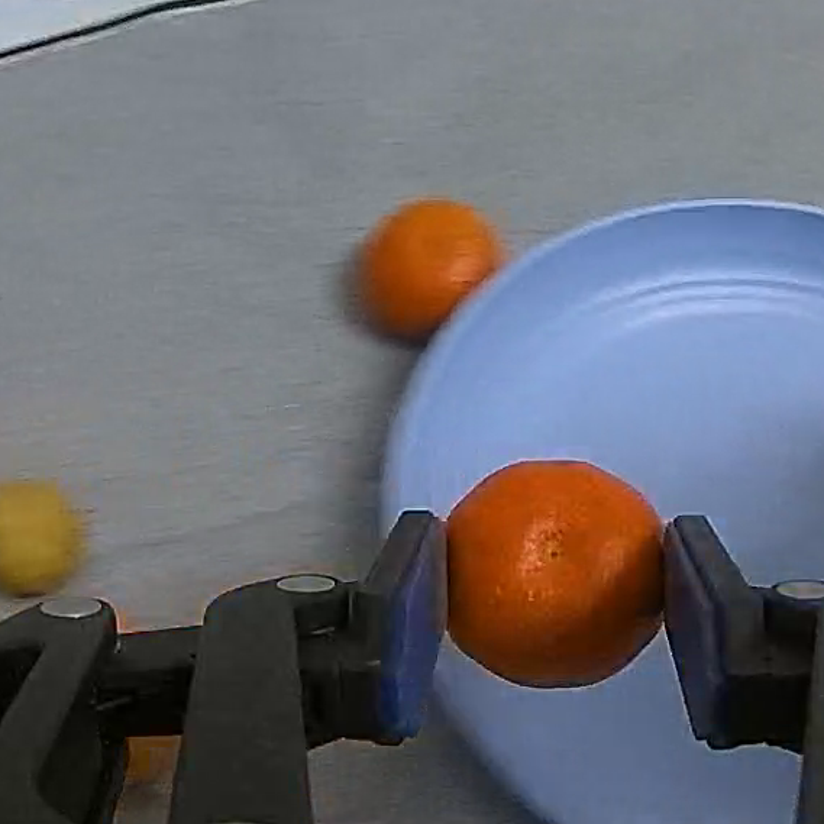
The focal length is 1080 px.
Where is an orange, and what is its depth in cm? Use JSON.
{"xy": [555, 572], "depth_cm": 14.6}
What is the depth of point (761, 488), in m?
0.269
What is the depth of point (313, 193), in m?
0.323
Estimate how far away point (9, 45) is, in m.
0.351
